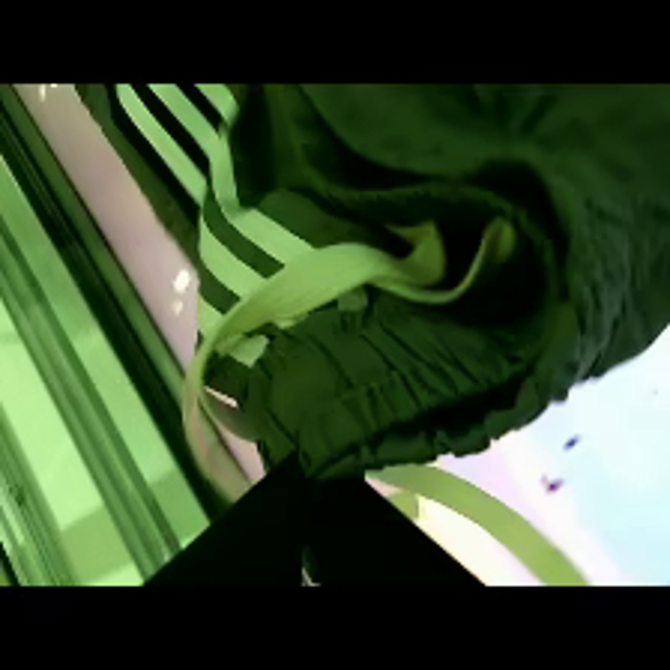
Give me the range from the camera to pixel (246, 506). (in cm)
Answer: Roughly 13.2 cm.
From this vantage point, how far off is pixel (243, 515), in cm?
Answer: Roughly 12.4 cm.
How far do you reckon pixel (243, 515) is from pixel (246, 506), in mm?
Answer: Roughly 8 mm.
